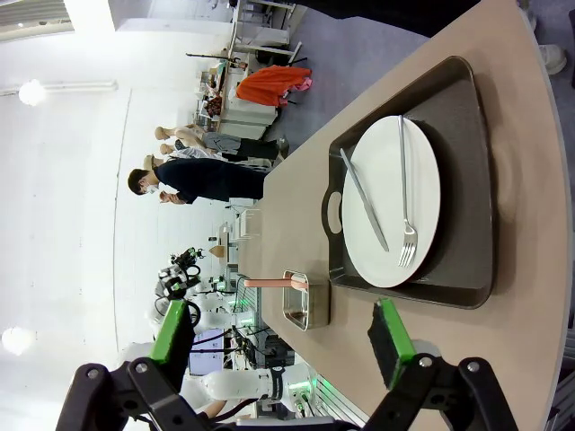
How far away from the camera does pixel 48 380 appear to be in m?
3.604

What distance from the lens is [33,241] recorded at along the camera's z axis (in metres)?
3.671

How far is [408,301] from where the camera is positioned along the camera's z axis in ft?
1.459

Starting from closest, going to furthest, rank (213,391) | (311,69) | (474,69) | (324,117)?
(474,69) < (213,391) < (324,117) < (311,69)

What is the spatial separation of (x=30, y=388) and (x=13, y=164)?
11.430ft

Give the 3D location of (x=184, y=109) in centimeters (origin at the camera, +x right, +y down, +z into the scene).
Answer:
(-152.6, -163.6, 443.2)

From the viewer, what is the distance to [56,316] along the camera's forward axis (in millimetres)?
3743

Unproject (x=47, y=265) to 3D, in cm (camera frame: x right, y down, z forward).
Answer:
(-346.0, 62.9, 373.8)

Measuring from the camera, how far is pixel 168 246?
14.287 feet

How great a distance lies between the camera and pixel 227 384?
1.017 m

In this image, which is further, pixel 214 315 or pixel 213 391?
pixel 214 315

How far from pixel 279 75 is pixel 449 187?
120.99 inches

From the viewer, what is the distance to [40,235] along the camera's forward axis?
3.718 m

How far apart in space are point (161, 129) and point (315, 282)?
142.26 inches

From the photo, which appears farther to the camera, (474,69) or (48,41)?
(48,41)

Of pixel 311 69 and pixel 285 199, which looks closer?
pixel 285 199

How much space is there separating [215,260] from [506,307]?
15.001 ft

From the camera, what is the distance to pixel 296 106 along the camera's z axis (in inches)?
145.00

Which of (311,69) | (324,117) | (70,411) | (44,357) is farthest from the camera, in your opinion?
(44,357)

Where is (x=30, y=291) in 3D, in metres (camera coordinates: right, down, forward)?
(-3.782, 1.023, 3.616)

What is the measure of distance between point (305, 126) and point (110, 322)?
12.222ft

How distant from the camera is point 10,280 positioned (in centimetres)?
349.4

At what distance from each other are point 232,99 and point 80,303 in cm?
351.6
